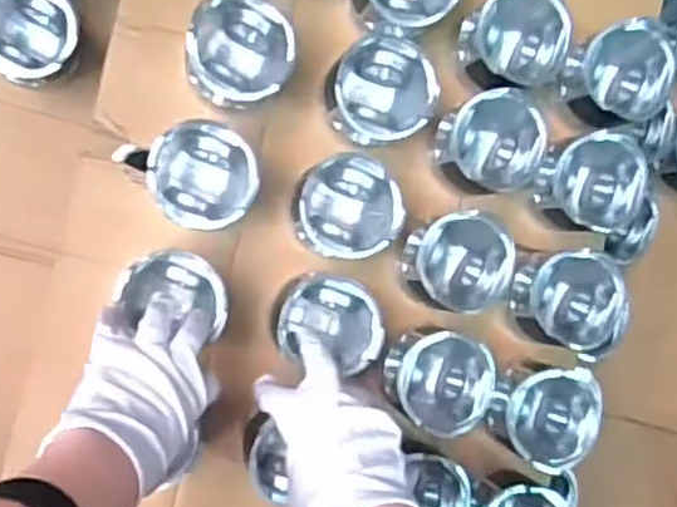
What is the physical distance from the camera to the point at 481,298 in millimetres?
656

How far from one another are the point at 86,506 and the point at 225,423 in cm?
26.5

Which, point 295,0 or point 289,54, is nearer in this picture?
point 289,54

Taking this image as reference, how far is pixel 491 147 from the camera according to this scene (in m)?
0.694

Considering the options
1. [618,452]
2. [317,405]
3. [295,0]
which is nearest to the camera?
[317,405]

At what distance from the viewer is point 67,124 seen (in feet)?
2.349

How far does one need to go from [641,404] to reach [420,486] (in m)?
0.316

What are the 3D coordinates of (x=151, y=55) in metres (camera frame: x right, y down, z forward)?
(-0.156, -0.165, 0.653)

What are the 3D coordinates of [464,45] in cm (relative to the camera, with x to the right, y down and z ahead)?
(10.4, -17.2, 66.3)

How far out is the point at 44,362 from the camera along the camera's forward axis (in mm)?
655

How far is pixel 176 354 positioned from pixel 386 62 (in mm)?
287

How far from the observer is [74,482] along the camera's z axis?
41.2 centimetres

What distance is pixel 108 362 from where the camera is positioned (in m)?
0.510

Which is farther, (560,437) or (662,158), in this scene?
(662,158)

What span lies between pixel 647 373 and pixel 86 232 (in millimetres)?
601

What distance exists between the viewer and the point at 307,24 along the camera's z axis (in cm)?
68.2

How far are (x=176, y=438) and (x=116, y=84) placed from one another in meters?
0.313

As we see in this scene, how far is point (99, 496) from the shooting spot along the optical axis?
41.7 cm

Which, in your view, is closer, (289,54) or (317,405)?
(317,405)

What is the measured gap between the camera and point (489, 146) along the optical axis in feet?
2.282

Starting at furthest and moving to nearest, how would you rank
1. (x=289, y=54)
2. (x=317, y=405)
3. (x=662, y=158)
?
(x=662, y=158)
(x=289, y=54)
(x=317, y=405)

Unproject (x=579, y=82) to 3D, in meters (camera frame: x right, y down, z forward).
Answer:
(0.201, -0.143, 0.673)

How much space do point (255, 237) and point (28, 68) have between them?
0.241 meters
